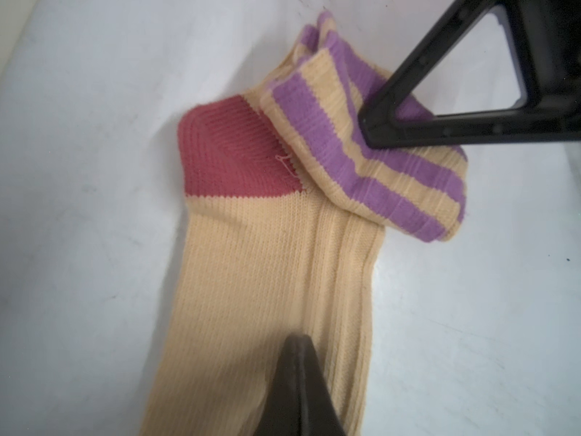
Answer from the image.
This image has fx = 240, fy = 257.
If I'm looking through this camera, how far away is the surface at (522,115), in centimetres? 7.5
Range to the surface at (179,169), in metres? 0.104
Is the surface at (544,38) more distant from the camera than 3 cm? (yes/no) yes
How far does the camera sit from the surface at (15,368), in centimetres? 8.0
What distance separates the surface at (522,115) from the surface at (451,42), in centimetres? 3.2
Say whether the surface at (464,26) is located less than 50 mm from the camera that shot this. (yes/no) no
